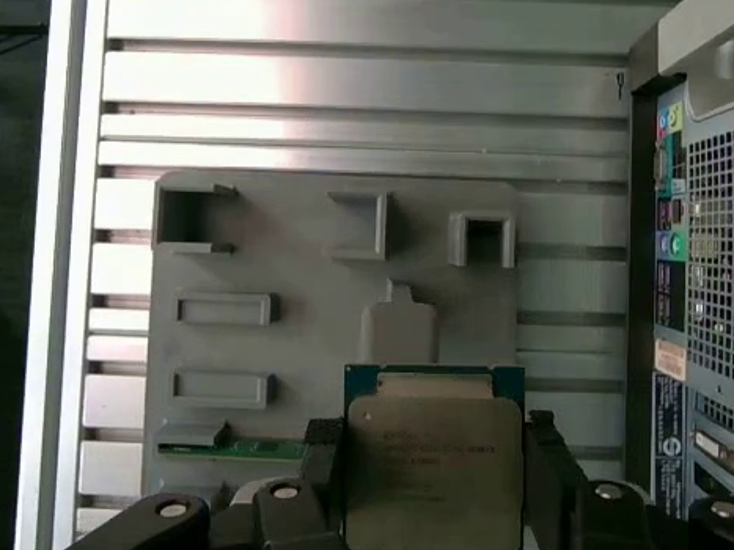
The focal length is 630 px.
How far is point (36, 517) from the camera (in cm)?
36.2
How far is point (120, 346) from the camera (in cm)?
37.0
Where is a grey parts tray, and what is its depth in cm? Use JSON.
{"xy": [289, 277], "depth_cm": 36.4}
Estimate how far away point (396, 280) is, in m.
0.363
